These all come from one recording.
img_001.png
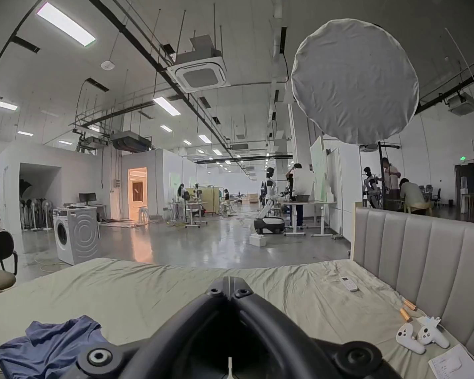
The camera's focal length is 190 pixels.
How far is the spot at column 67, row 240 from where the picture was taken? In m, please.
1.90 metres
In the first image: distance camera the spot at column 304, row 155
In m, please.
5.97 metres
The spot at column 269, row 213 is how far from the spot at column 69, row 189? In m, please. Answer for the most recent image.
7.24 metres
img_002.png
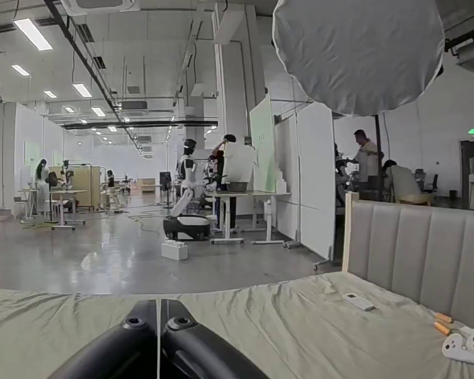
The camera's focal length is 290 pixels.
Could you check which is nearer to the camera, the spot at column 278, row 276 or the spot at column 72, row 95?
the spot at column 278, row 276
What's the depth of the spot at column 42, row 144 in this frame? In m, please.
6.52 metres
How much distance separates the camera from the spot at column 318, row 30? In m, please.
1.22 metres
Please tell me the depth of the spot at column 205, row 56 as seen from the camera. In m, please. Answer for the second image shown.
7.26 metres
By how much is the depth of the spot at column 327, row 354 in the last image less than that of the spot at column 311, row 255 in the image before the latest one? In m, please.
1.84 metres
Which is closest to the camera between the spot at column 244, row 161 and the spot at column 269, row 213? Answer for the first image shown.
the spot at column 269, row 213
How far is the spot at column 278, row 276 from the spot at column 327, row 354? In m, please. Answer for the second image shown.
2.11 metres
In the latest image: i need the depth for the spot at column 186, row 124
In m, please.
7.65 metres
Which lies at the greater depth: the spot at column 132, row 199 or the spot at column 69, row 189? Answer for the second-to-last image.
the spot at column 132, row 199
